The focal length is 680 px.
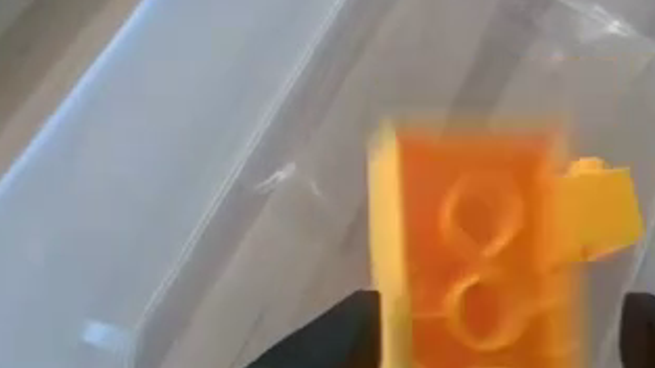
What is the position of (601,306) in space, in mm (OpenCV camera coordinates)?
(81, 36, 189)

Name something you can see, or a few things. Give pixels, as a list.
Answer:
- orange block (478, 348)

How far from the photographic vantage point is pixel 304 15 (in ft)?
0.703

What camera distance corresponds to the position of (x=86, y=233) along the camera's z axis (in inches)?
7.55

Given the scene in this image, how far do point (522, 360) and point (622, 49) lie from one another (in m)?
0.146

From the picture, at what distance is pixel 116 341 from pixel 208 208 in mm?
42

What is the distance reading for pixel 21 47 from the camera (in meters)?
0.209

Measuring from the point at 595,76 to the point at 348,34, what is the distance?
81 mm

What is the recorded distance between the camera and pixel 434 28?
0.707ft

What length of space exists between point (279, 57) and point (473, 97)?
0.197ft

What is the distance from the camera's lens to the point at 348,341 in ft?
0.276

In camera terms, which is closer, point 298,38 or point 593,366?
point 593,366

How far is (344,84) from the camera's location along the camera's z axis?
20.8 cm

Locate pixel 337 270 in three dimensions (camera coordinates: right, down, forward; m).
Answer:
(0.004, 0.024, 0.191)

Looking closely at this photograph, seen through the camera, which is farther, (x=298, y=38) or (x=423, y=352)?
(x=298, y=38)

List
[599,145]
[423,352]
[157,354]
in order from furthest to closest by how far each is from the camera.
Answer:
1. [599,145]
2. [157,354]
3. [423,352]

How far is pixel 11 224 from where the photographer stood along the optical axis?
11.5 centimetres

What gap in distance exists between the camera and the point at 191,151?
0.654ft
